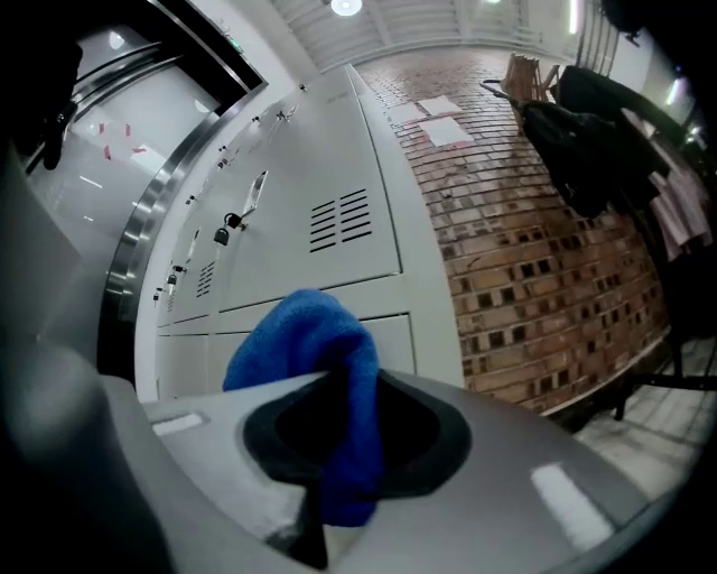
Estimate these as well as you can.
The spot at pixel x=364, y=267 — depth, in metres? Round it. Somewhere near 0.14m.
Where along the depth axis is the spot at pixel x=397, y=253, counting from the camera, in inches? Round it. Depth: 5in.
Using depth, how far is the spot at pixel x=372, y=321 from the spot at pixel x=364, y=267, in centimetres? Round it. Around 4cm, point to point.
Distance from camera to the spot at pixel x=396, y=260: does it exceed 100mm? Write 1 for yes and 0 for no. 1
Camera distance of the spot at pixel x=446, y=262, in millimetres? About 534mm from the camera.
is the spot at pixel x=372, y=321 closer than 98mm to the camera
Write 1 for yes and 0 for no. 0
